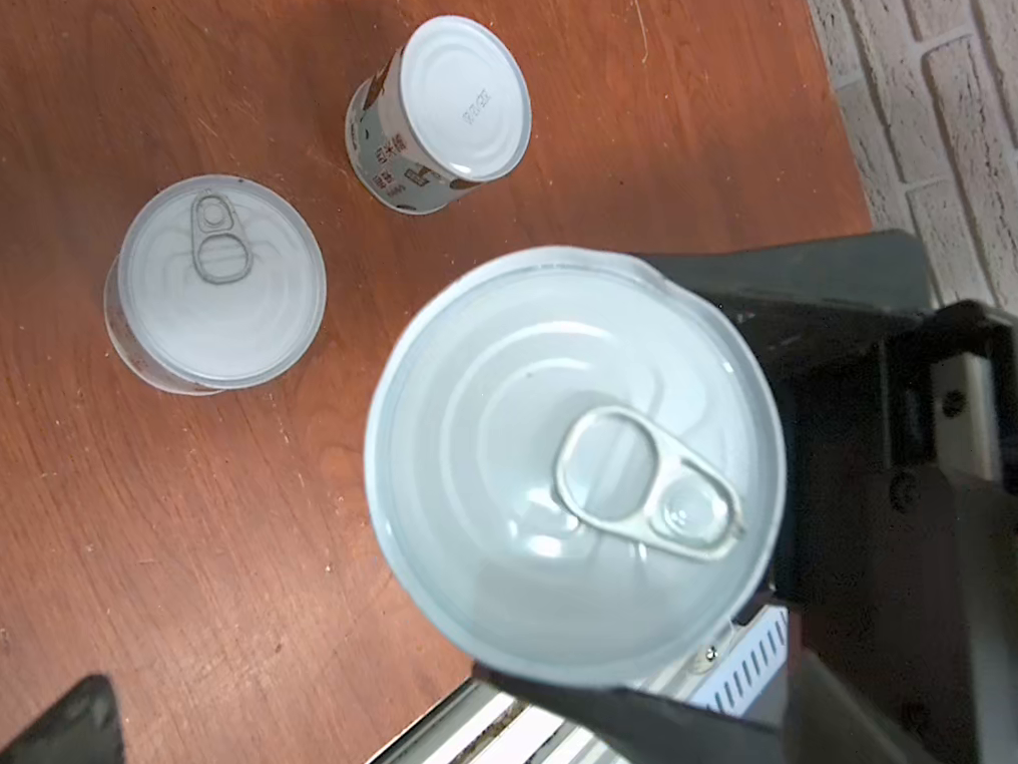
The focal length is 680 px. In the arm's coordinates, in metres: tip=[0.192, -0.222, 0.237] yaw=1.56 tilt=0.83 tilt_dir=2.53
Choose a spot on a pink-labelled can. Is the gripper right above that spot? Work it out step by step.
Pink-labelled can: at (443, 113)
Where the gripper would land: (162, 540)
Gap right in the image ≈ 0.099 m
Gap up in the image ≈ 0.178 m
Image right, in the arm's axes = (cos(yaw), sin(yaw)) = (cos(1.56), sin(1.56)) = (0.011, 1.000)
Image up, in the arm's axes = (-sin(yaw), cos(yaw)) = (-1.000, 0.011)
Move = gap right · image right + gap up · image up = 0.099 · (0.011, 1.000) + 0.178 · (-1.000, 0.011) = (-0.177, 0.101) m
Goal = tip + move = (0.192, -0.222) + (-0.177, 0.101) = (0.015, -0.121) m
Distance to move = √((-0.177)² + 0.101²) = 0.204 m
Lined up (within 0.02 m)? 0.204 ≥ 0.02, so no
